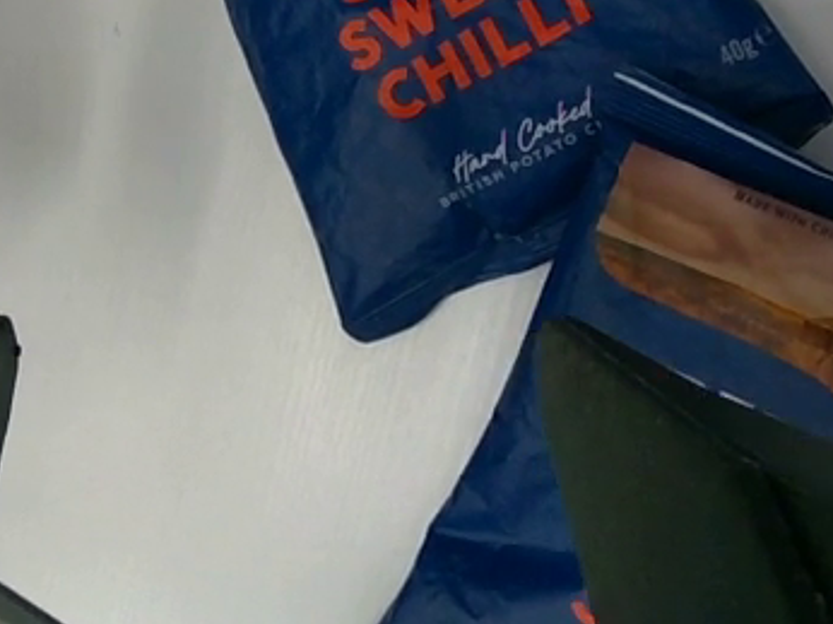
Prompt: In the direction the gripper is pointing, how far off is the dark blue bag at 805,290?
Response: 34 mm more.

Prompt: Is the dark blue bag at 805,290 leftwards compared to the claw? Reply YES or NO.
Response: NO.

